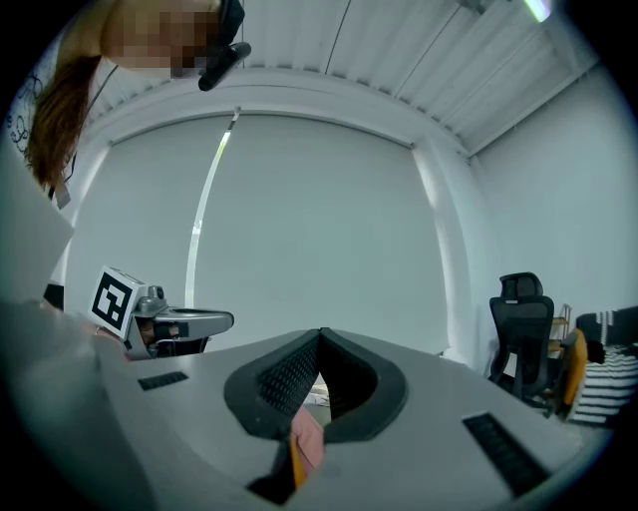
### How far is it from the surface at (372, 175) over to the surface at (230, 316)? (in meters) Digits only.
1.179

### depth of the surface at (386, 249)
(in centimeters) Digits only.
90.0

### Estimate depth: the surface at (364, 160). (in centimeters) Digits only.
103.1

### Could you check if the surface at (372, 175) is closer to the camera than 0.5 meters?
no

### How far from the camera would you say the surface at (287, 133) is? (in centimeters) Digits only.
93.0

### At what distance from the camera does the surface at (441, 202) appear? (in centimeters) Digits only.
102.4

